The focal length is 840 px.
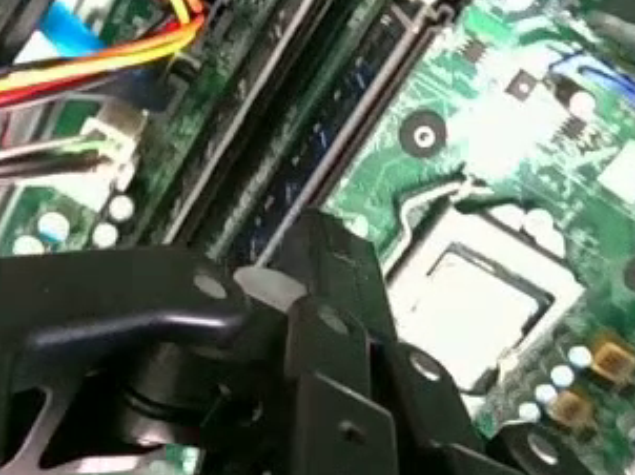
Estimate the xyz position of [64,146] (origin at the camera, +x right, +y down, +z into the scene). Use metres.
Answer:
(-0.053, -0.019, 0.175)

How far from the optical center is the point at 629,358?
236 mm

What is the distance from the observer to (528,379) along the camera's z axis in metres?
0.239

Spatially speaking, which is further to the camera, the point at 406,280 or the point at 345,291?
the point at 406,280

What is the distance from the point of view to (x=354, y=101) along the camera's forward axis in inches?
7.90

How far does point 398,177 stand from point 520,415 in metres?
0.081

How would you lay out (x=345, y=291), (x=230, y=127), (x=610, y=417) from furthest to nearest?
(x=610, y=417) → (x=230, y=127) → (x=345, y=291)

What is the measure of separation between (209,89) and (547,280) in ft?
0.334

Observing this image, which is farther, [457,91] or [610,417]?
[610,417]

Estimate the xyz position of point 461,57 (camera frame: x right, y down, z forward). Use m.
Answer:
(0.034, -0.042, 0.206)

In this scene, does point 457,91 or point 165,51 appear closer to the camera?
point 165,51

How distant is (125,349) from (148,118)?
0.368 ft

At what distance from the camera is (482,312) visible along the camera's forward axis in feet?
0.749

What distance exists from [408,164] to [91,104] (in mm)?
80

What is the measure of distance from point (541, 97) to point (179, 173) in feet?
0.297

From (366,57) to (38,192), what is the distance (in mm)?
90

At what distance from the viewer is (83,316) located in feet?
0.316

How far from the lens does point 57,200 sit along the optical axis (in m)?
0.212

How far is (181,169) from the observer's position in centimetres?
20.9

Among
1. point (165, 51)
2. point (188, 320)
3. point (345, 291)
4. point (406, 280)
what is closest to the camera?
point (188, 320)

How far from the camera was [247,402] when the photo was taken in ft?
0.367

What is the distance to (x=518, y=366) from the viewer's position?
23.7 centimetres

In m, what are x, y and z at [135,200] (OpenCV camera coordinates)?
(-0.046, -0.009, 0.210)
